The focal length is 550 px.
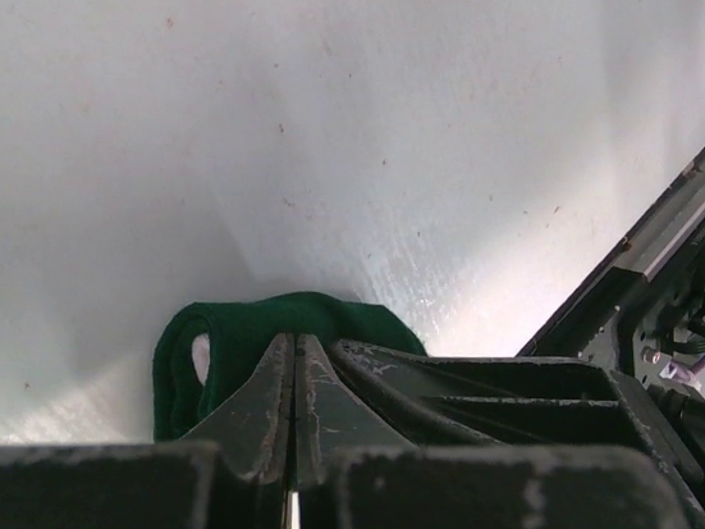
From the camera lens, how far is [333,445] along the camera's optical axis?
76 mm

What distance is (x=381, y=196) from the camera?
0.189 m

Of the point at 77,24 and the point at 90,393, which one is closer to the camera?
the point at 77,24

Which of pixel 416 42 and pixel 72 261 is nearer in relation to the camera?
pixel 72 261

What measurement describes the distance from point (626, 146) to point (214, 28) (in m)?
0.231

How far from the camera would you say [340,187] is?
17.6 cm

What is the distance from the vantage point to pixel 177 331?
0.148 metres

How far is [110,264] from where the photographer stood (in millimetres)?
133

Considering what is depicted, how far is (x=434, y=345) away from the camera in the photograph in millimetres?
232

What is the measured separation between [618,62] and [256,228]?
0.199 m

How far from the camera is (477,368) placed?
161 millimetres

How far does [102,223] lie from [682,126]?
321 millimetres

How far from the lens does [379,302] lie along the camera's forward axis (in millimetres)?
202

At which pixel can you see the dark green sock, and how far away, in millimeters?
(227, 336), 146 millimeters

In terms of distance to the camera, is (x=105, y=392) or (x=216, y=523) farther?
(x=105, y=392)

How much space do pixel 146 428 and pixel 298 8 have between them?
0.125 meters

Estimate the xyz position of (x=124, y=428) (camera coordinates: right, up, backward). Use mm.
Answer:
(-64, -46, -147)

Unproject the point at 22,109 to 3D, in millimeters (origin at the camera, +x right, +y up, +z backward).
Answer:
(-71, 33, -112)
